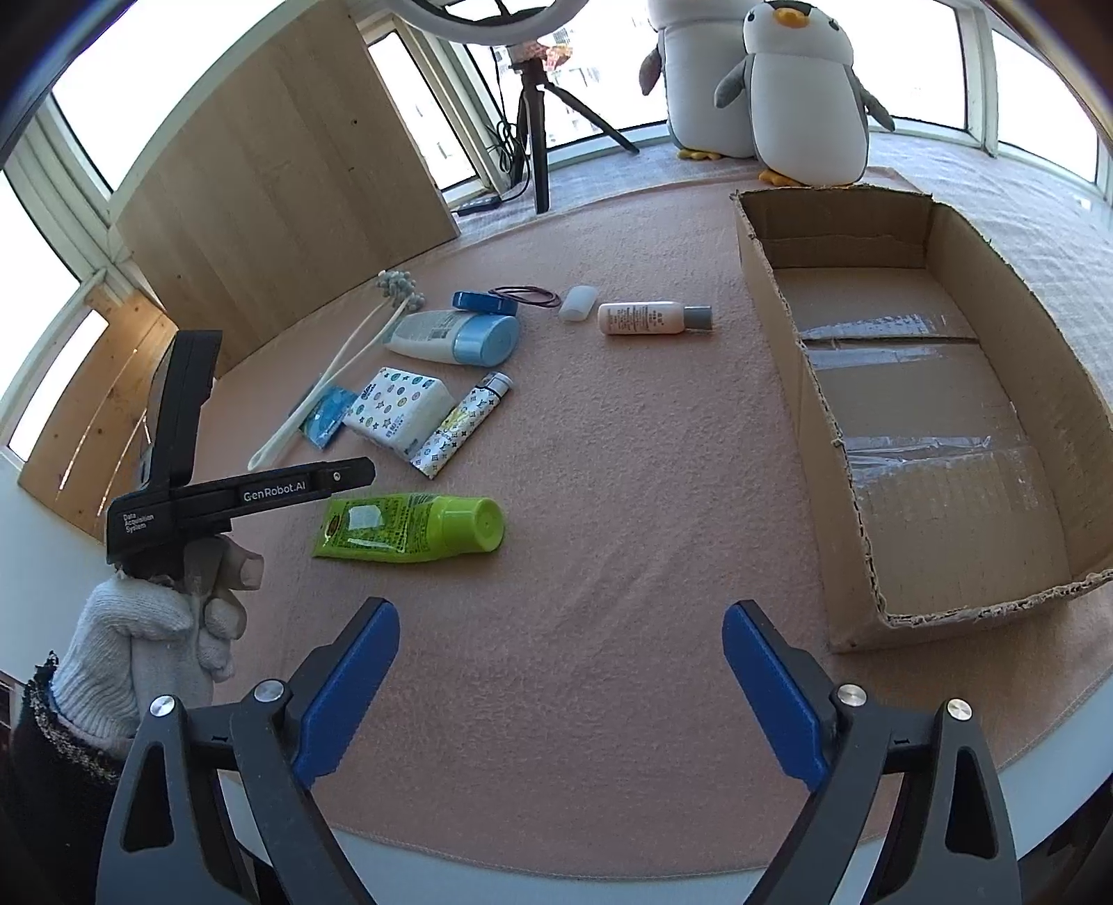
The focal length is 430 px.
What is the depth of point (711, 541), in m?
0.183
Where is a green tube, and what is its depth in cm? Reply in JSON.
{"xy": [400, 526], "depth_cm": 22.4}
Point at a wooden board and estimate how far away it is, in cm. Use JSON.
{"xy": [295, 186], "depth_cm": 37.8}
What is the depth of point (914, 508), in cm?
14.7
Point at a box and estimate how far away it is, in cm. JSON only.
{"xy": [400, 406], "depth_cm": 26.5}
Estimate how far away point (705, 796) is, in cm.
13.0
